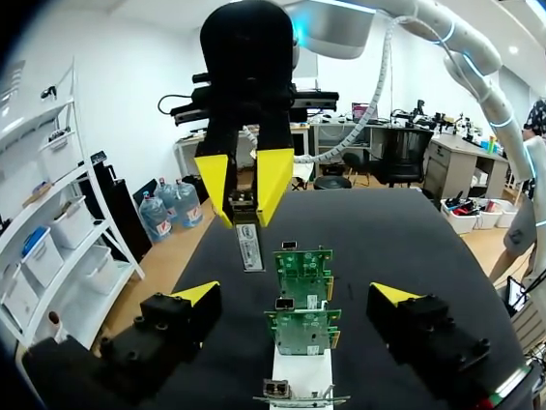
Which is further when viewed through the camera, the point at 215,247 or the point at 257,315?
the point at 215,247

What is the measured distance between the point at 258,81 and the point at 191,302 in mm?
154

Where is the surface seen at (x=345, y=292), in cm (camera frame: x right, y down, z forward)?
(12.6, 15.5, 31.9)

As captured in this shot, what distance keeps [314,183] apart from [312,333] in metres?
1.567

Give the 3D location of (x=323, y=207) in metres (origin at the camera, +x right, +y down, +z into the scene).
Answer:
(0.144, 0.007, 0.574)

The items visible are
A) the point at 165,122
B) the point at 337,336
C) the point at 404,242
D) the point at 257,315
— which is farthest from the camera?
the point at 165,122

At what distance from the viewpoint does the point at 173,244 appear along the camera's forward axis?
1.741 m

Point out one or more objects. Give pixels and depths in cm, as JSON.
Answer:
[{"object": "network port", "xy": [288, 247], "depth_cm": 22.3}, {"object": "silver optical module", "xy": [248, 247], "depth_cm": 11.9}]

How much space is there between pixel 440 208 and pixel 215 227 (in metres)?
1.926

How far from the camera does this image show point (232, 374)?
0.694 ft

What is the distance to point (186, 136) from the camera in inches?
103.69

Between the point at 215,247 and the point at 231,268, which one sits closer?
the point at 231,268

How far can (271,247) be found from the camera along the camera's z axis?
1.500 feet

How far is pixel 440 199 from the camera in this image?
144.5 centimetres

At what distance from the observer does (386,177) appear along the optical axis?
1.547 m

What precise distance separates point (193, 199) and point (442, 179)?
240.9 centimetres

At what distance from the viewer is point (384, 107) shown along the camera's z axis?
7.935ft

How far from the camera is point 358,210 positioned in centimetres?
53.8
